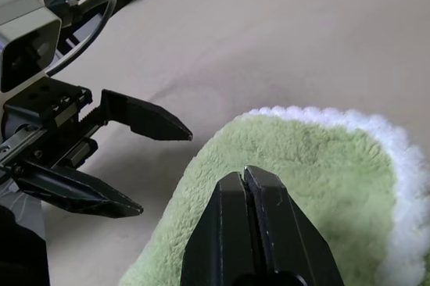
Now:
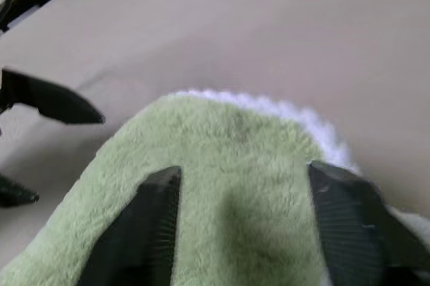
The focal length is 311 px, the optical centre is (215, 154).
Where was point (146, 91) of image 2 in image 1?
[219, 102]
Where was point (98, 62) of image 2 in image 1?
[170, 72]
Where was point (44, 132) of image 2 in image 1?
[124, 140]
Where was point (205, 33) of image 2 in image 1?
[275, 41]
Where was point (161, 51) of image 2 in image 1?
[231, 60]
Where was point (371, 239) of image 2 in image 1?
on the gripper
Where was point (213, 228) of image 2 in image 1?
hidden
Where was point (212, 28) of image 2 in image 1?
[283, 36]
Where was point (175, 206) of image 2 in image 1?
on the gripper
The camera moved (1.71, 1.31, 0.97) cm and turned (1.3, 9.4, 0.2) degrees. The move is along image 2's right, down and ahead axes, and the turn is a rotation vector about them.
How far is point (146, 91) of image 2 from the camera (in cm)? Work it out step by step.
Same point in image 1: (219, 102)
Lens distortion: small
Corrected for the turn = (219, 102) rotated by (-1.3, -9.4, -0.2) degrees = (168, 109)
Parallax in x = 168 - 146 = 22 px
Pixels from centre = 168 - 215 = -47 px
Depth = (focal length · move right - pixels from centre · move ahead) / parallax = (311 · 1.71 - (-47) · 0.97) / 22 = (531.81 - (-45.59)) / 22 = 577.4 / 22 = 26.2 cm
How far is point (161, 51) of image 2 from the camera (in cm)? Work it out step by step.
Same point in image 1: (231, 60)
Lens distortion: small
Corrected for the turn = (231, 60) rotated by (-1.3, -9.4, -0.2) degrees = (180, 67)
Parallax in x = 180 - 161 = 19 px
Pixels from centre = 180 - 215 = -35 px
Depth = (focal length · move right - pixels from centre · move ahead) / parallax = (311 · 1.71 - (-35) · 0.97) / 19 = (531.81 - (-33.95)) / 19 = 565.76 / 19 = 29.8 cm
